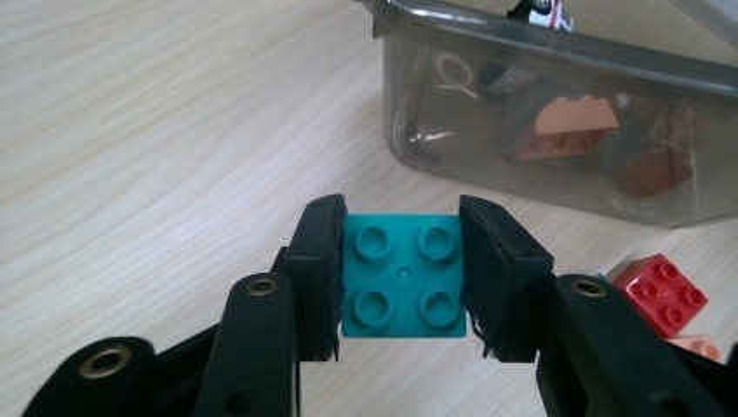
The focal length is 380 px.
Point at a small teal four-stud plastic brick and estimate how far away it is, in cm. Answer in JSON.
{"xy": [402, 266], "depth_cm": 10.3}
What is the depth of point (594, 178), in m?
0.198
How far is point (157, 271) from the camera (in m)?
0.206
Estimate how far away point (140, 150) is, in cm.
23.1
